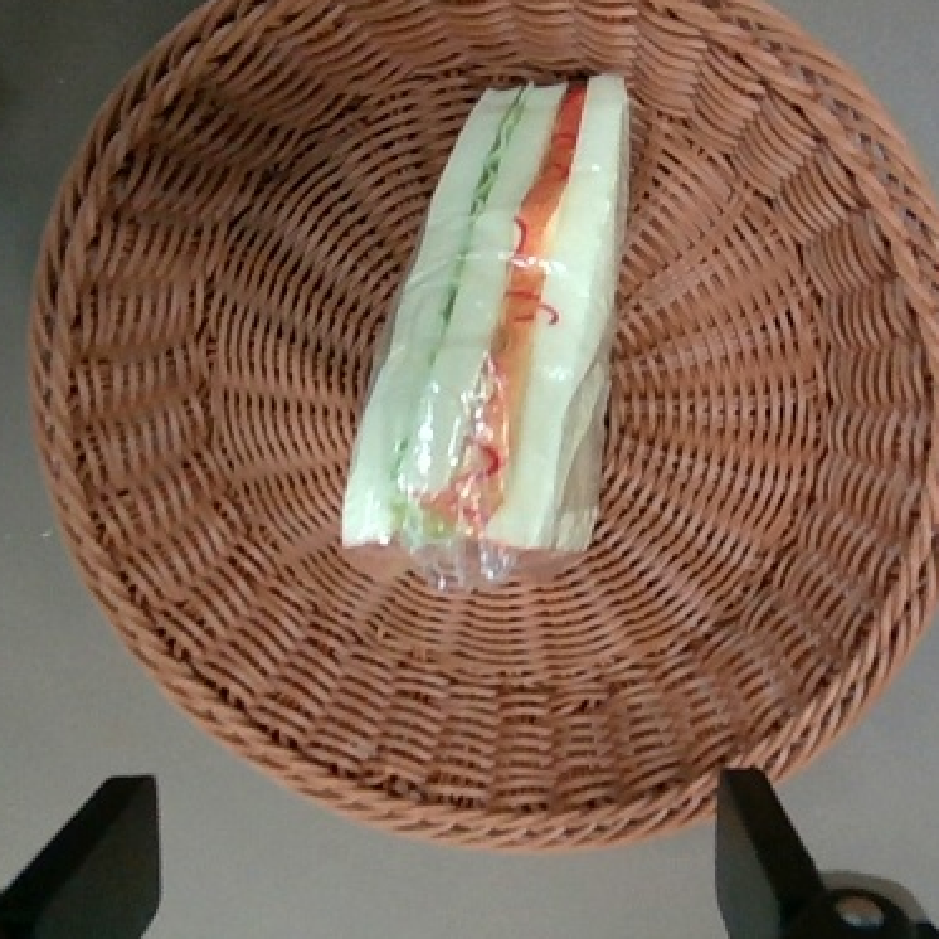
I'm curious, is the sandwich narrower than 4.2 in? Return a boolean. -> True
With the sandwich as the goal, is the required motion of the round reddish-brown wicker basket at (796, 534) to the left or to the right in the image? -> Left.
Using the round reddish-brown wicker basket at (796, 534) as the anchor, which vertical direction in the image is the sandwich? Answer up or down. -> Up.
